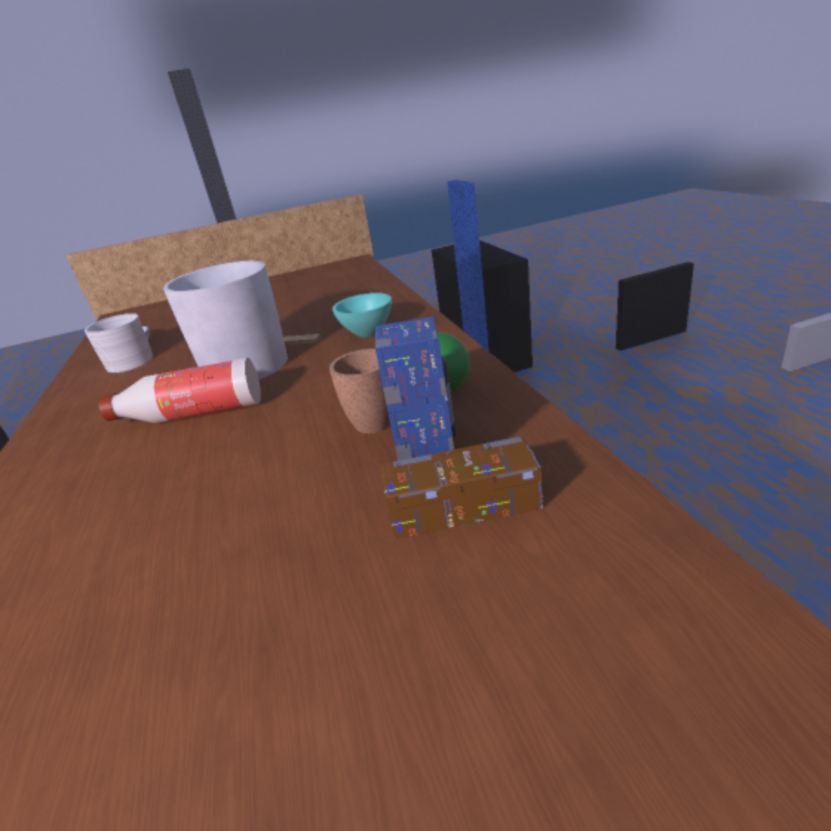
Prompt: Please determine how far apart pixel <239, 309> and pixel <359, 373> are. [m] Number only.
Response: 0.198

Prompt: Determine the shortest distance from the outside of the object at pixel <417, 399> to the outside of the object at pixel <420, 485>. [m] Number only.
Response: 0.010

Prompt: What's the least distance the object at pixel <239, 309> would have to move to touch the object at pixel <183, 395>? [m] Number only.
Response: 0.030

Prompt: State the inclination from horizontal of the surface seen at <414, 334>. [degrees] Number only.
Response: 1

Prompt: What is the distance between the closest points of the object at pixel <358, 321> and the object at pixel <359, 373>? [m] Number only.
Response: 0.189

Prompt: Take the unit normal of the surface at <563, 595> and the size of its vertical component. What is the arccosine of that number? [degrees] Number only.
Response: 0

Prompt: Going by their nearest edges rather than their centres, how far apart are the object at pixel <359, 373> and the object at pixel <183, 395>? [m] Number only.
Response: 0.124

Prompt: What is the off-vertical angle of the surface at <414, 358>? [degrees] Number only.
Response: 0

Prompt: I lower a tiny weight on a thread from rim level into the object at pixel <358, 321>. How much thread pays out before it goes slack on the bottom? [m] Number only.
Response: 0.037

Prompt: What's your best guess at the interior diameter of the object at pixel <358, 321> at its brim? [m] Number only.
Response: 0.076

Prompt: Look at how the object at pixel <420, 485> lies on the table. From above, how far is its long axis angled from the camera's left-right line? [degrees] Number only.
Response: 7

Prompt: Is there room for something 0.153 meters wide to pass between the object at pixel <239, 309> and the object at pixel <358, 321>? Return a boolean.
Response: False

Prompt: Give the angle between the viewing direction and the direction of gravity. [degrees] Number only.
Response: 60

